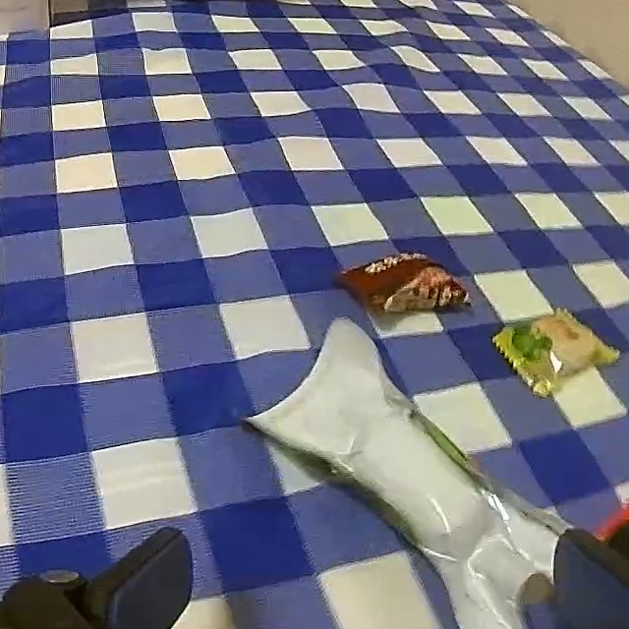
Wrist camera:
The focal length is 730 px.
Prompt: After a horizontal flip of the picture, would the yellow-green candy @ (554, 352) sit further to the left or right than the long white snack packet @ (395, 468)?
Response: Left.

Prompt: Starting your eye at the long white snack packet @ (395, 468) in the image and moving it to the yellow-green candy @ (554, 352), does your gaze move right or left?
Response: Right.

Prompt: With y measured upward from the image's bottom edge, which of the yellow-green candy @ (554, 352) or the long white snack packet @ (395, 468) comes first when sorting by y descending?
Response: The yellow-green candy.

